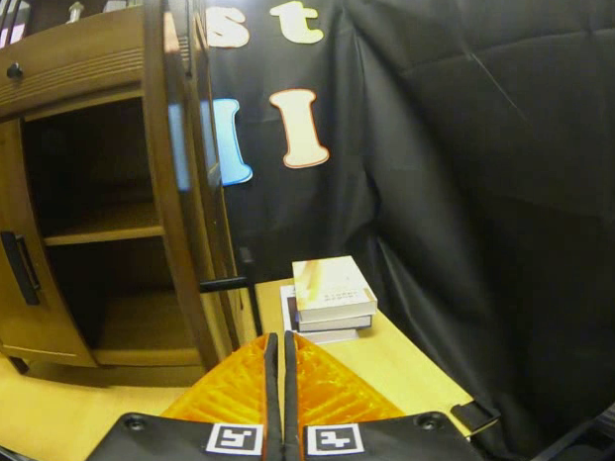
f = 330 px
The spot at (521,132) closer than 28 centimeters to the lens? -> No
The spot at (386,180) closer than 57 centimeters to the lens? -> No
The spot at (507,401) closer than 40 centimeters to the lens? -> No
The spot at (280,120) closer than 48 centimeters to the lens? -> No
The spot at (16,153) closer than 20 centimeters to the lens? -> No
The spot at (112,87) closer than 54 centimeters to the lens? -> Yes
